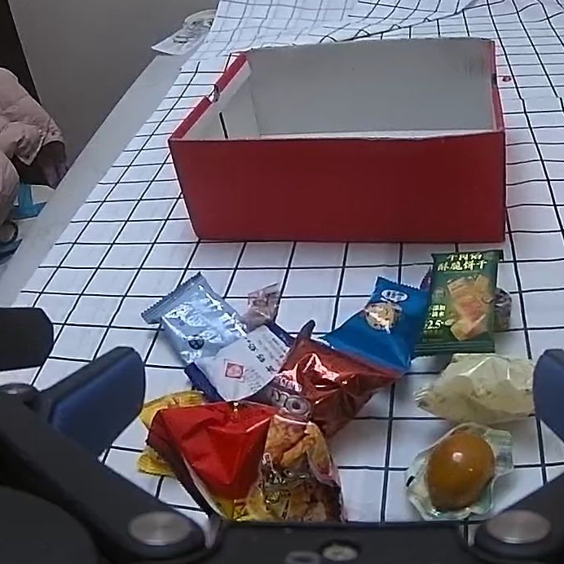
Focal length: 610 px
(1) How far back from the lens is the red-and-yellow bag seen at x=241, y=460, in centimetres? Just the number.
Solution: 26.7
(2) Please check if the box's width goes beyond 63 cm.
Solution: nope
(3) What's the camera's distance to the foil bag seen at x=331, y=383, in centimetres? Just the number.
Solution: 34.2
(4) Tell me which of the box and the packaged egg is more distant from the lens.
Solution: box
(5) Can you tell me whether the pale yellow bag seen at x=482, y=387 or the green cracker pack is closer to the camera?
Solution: pale yellow bag
